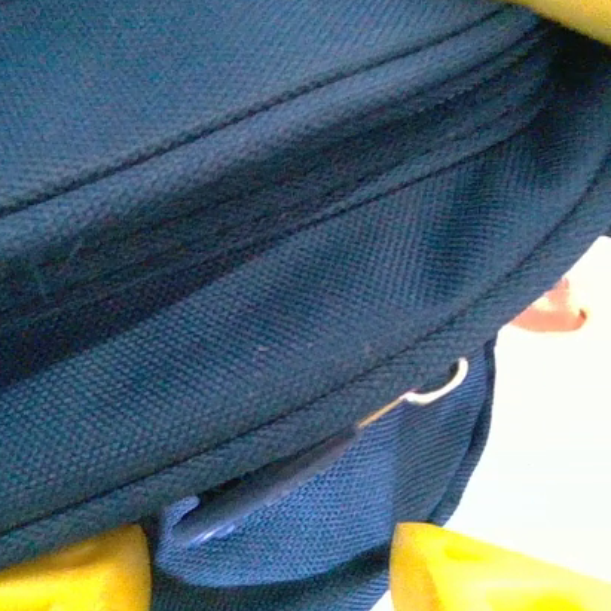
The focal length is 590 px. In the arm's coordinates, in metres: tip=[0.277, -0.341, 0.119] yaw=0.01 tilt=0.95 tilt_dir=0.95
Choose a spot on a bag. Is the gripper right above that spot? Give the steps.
Bag: at (130, 237)
Spot straight below the gripper: (270, 554)
Gap right in the picture ~ -0.037 m
Gap up in the picture ~ 0.038 m
Picture right, in the arm's axes = (cos(yaw), sin(yaw)) = (cos(0.01), sin(0.01)) = (1.000, 0.010)
Picture up, in the arm's axes = (-sin(yaw), cos(yaw)) = (-0.010, 1.000)
Move = gap right * picture right + gap up * picture up = -0.037 * (1.000, 0.010) + 0.038 * (-0.010, 1.000) = (-0.037, 0.038) m
New position = tip + move = (0.277, -0.341) + (-0.037, 0.038) = (0.240, -0.303) m
Distance to move = sqrt((-0.037)**2 + 0.038**2) = 0.053 m
Lined up (within 0.02 m)? 0.053 >= 0.02, so no
